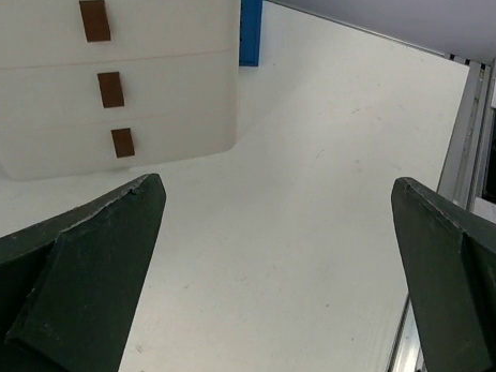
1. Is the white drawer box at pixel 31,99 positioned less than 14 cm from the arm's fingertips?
no
